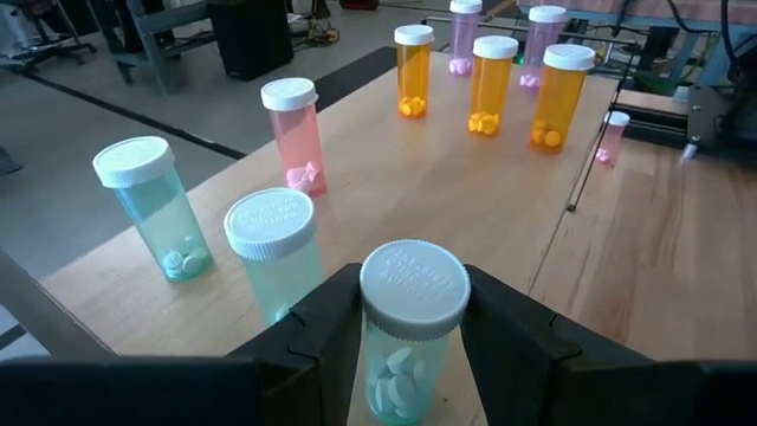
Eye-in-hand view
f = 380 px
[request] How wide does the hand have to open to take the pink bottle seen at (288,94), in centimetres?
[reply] 2.3 centimetres
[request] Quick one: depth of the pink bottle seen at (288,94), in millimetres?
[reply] 186 millimetres
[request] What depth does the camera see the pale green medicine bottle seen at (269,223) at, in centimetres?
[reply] 10.9 centimetres
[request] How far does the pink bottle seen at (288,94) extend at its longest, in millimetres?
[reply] 65 millimetres
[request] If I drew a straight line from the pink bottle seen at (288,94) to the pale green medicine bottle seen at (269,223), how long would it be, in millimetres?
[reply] 99 millimetres
